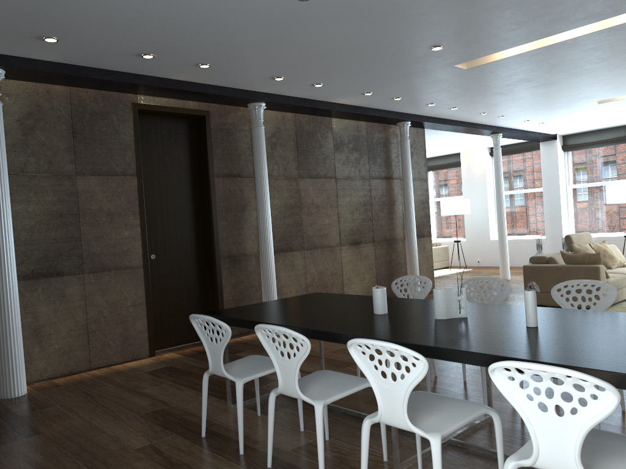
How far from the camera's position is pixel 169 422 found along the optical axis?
386 centimetres

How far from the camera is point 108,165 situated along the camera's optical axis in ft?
18.8

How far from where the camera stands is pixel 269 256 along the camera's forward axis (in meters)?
6.75

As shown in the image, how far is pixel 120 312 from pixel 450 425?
14.2ft

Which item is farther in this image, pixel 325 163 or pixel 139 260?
pixel 325 163

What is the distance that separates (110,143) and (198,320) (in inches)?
123

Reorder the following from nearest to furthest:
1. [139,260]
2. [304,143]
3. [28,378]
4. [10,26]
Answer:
1. [10,26]
2. [28,378]
3. [139,260]
4. [304,143]

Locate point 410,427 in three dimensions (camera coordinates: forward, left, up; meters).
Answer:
(2.27, -0.41, -0.81)

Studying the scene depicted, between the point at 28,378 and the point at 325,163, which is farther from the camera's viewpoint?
the point at 325,163

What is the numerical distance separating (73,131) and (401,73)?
359cm

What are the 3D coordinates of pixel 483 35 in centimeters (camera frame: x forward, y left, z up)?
(506, -159, 186)

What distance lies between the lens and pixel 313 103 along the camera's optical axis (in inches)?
283

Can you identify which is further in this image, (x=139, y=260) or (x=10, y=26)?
(x=139, y=260)

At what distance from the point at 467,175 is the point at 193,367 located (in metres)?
10.3

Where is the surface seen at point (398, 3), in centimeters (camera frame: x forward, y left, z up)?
(419, -66, 178)

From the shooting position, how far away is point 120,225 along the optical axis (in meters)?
5.79

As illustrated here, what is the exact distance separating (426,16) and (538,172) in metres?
9.51

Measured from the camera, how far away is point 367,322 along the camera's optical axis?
3.24 meters

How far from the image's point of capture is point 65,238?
5410 mm

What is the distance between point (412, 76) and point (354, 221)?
101 inches

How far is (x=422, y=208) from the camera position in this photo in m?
9.42

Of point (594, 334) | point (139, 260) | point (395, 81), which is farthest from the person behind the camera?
point (395, 81)

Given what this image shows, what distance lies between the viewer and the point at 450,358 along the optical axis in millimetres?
2448
